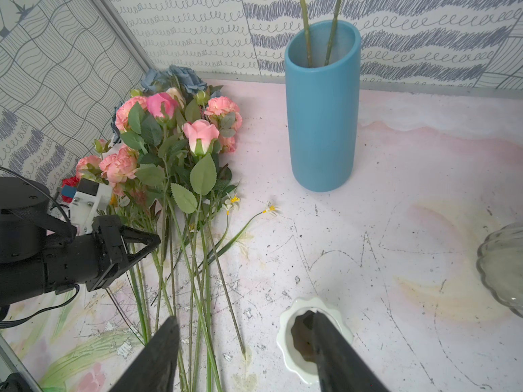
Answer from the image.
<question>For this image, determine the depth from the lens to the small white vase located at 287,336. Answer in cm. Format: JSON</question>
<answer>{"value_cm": 16.7}</answer>
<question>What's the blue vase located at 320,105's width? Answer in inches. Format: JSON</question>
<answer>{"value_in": 3.1}</answer>
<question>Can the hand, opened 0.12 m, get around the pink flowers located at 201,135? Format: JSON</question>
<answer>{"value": true}</answer>
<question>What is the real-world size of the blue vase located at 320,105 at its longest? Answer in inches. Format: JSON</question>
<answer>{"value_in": 8.3}</answer>
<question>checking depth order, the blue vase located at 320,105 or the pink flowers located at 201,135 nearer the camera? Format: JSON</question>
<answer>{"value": "blue vase"}</answer>
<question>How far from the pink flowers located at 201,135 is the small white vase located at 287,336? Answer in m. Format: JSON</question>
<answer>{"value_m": 0.309}</answer>
